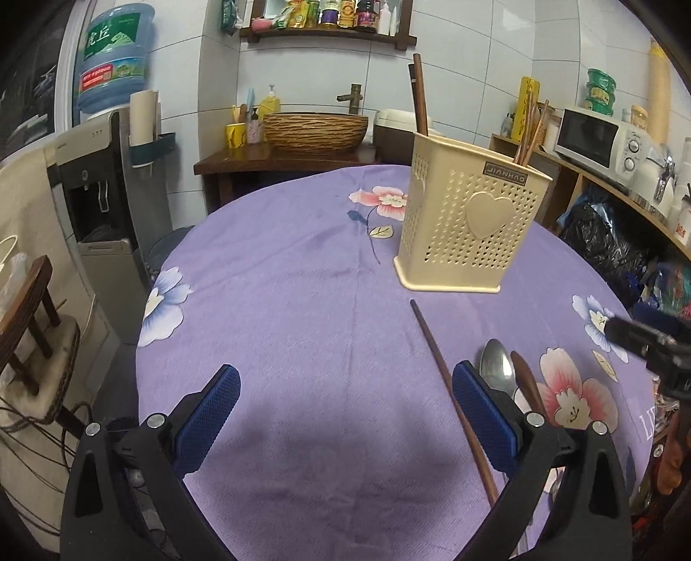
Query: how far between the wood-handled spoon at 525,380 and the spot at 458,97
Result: approximately 1.348 m
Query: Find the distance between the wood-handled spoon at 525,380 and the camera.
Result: approximately 0.183 m
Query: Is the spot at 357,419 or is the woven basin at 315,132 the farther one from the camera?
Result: the woven basin at 315,132
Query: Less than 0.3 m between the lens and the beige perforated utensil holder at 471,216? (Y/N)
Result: Y
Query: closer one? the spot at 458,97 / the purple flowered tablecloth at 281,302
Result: the purple flowered tablecloth at 281,302
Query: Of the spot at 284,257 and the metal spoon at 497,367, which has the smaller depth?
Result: the metal spoon at 497,367
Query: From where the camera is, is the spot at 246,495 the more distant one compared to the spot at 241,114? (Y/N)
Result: N
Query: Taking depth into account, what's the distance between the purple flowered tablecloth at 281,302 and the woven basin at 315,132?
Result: approximately 0.693 m
